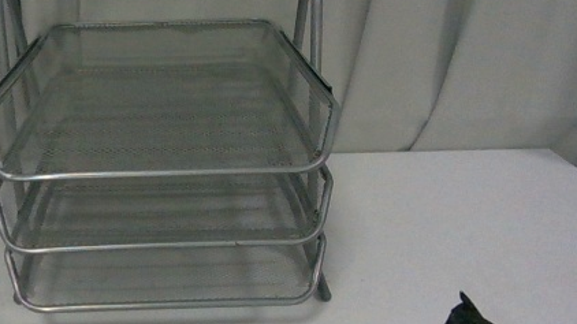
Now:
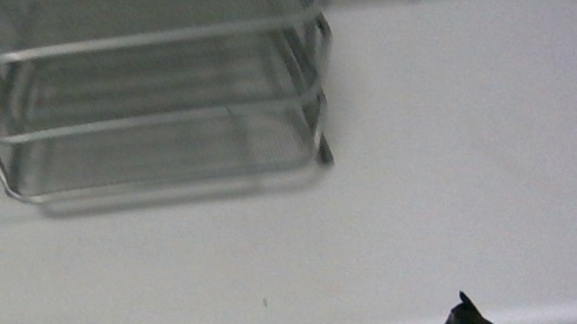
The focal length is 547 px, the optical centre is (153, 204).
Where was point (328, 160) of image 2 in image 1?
[326, 297]
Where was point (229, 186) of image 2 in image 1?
[229, 313]
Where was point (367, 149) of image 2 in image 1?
[362, 289]
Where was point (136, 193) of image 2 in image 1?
[139, 312]
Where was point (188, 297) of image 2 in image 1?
out of view
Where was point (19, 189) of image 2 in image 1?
[28, 297]
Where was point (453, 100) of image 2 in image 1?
[444, 249]
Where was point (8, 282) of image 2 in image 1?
out of view
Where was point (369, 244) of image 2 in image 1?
out of view
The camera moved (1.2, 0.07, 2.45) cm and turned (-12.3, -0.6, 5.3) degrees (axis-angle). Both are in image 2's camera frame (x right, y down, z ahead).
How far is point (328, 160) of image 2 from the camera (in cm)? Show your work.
Same point in image 1: (326, 297)
Lens distortion: small
With the camera's turn undone = (326, 297) rotated by (12.3, 0.6, -5.3) degrees = (333, 162)
Disparity in x = 333 - 328 = 5 px, too small to triangulate
Estimated depth: about 47.7 cm
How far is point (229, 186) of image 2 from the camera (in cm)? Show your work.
Same point in image 1: (229, 313)
Lens distortion: small
With the camera's turn undone = (229, 313) rotated by (12.3, 0.6, -5.3) degrees = (238, 187)
Disparity in x = 238 - 229 = 9 px, too small to triangulate
Estimated depth: about 47.0 cm
